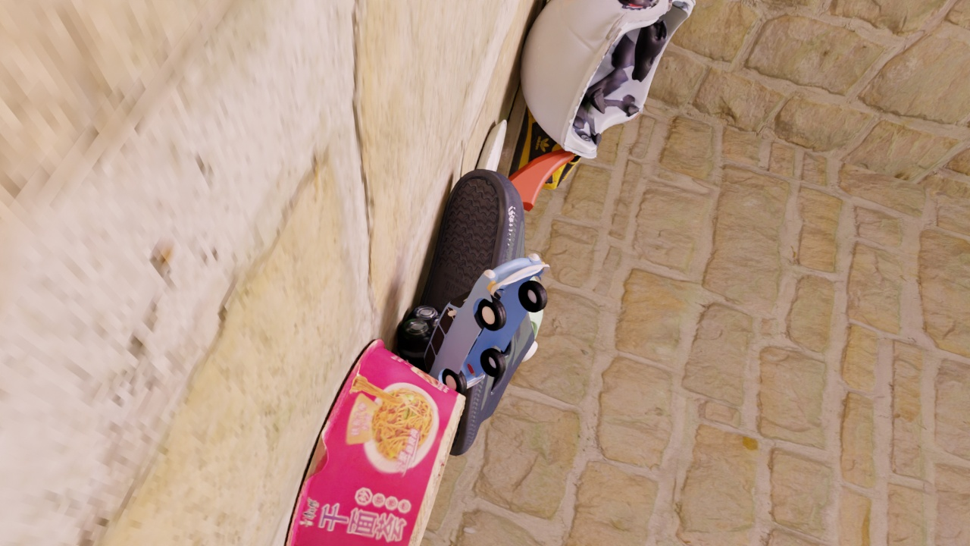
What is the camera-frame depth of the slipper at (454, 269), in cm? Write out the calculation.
Edges: (456, 184), (476, 437)
True size parallel to the image plane ~ 24.1 cm
Size in pixels = sqrt((476 - 456)**2 + (437 - 184)**2) = 254 px
Focal length ~ 700 px
Distance from the camera = focal length * true size / size in pixels = 700 * 24.1 / 254 = 66.4 cm
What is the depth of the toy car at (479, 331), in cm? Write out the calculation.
Edges: (522, 257), (461, 391)
True size parallel to the image plane ~ 11.3 cm
Size in pixels = sqrt((522 - 461)**2 + (391 - 257)**2) = 147 px
Distance from the camera = focal length * true size / size in pixels = 700 * 11.3 / 147 = 53.8 cm
